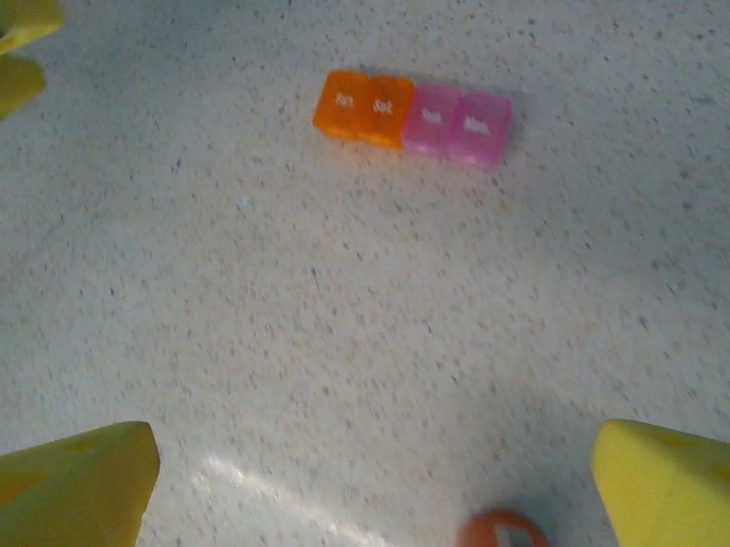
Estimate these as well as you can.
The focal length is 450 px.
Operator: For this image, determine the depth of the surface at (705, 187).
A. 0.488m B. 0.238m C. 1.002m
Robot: B
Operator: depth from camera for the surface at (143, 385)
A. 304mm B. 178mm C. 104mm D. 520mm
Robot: A
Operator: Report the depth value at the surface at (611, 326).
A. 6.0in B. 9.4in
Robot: B
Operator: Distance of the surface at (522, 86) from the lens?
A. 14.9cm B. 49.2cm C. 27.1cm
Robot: C
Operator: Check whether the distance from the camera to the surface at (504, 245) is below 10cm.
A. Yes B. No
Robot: B
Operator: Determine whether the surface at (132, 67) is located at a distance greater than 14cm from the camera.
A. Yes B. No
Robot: A
